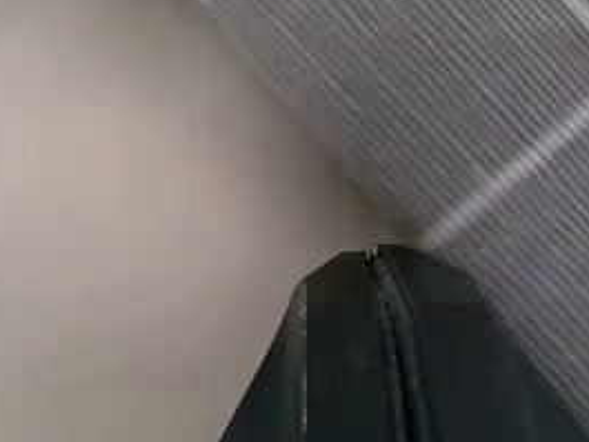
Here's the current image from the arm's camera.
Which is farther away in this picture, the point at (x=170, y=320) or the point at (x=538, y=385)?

point at (x=170, y=320)

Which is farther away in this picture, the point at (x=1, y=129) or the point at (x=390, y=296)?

point at (x=1, y=129)

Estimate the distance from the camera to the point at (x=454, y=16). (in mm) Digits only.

89

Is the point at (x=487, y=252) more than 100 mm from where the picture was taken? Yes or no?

No.

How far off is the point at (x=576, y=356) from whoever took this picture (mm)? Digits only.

82

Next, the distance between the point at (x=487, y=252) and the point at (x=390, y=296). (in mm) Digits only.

15

